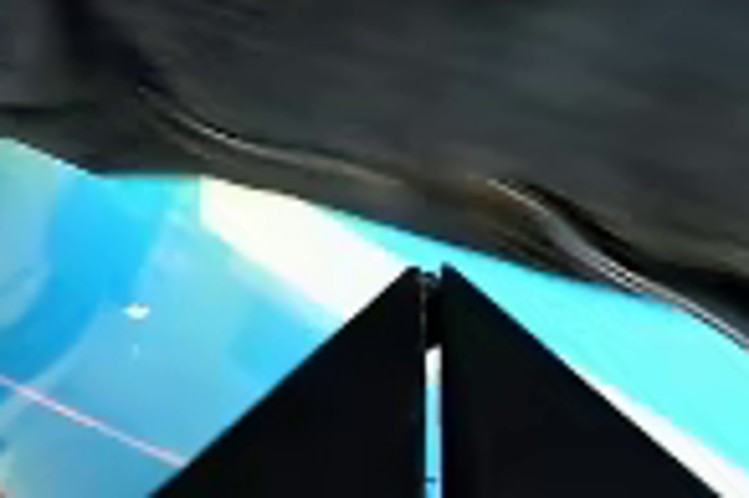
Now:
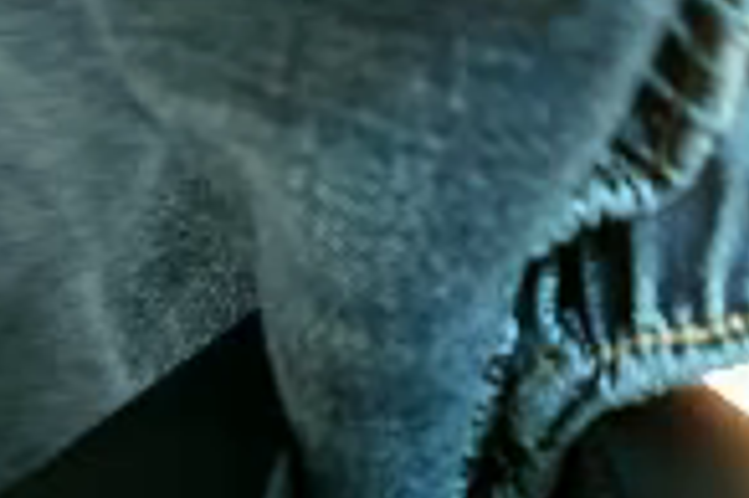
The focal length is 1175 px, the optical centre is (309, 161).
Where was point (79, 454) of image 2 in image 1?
on the gripper
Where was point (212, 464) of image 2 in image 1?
on the gripper
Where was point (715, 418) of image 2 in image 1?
on the gripper
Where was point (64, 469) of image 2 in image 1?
on the gripper
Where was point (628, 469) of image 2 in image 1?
on the gripper
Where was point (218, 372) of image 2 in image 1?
on the gripper
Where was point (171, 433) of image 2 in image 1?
on the gripper
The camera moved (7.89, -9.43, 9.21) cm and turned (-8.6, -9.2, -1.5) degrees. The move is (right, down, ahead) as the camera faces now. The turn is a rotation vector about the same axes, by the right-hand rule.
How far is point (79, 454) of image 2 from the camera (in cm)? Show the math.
In image 1: it moves with the camera, so can't triangulate
Depth ~ 10.9 cm
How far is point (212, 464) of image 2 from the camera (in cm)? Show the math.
In image 1: it moves with the camera, so can't triangulate
Depth ~ 10.8 cm
